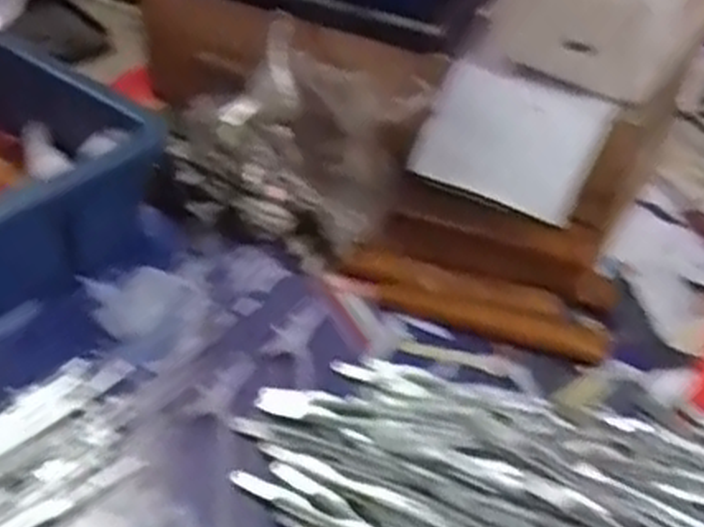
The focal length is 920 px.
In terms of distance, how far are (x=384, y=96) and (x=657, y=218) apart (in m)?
0.21

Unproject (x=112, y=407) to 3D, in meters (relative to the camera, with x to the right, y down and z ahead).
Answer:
(-0.112, 0.068, 0.430)

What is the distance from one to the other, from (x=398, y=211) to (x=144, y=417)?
0.602 feet

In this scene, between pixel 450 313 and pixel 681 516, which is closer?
pixel 681 516

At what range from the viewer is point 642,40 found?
46.5 centimetres

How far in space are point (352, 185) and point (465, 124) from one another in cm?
7.4

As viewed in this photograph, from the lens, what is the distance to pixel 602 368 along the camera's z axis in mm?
488

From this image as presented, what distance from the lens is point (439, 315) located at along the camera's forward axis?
507mm

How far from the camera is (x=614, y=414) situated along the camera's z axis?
45.6cm

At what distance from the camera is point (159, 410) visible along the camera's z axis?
43.9cm

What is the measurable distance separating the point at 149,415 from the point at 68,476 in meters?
0.05

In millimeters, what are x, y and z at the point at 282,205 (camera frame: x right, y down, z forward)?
(-40, -34, 539)

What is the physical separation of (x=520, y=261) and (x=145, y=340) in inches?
8.22

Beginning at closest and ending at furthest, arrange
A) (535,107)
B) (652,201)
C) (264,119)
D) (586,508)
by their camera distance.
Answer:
(586,508), (535,107), (264,119), (652,201)

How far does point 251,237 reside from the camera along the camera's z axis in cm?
53.6

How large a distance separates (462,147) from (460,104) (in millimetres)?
24

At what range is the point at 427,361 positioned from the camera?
1.577 feet

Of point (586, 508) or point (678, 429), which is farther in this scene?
point (678, 429)

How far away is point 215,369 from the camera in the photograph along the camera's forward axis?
0.46 m

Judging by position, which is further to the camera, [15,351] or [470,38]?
[470,38]

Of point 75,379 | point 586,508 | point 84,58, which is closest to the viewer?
point 586,508

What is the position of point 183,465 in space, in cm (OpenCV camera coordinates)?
(-7.6, 9.1, 41.4)

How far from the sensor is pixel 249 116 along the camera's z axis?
0.54 metres
